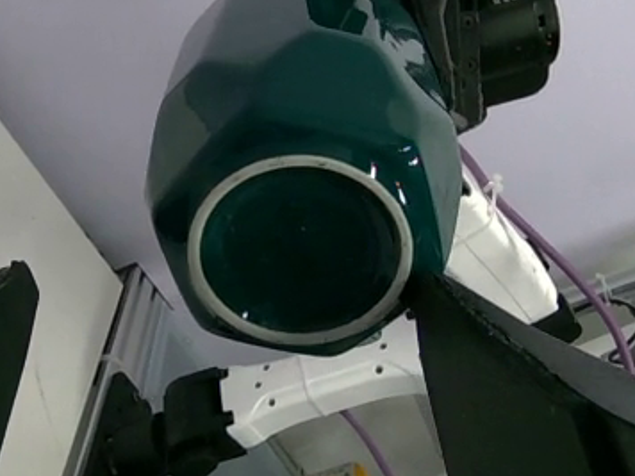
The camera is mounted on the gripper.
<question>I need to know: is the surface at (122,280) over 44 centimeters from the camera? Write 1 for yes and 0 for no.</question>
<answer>1</answer>
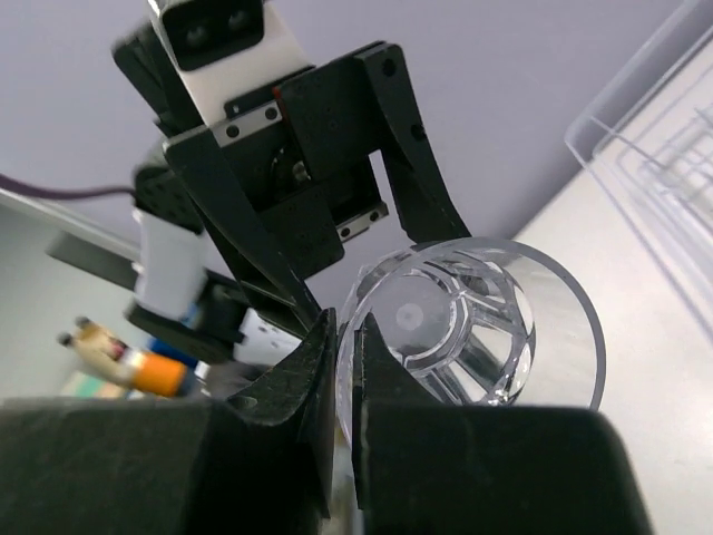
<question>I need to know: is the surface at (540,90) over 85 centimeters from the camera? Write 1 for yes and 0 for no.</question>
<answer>0</answer>
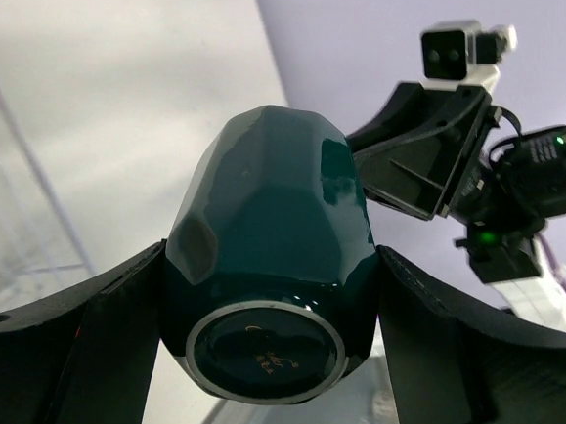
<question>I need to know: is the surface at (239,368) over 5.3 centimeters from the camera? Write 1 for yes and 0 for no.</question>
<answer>1</answer>
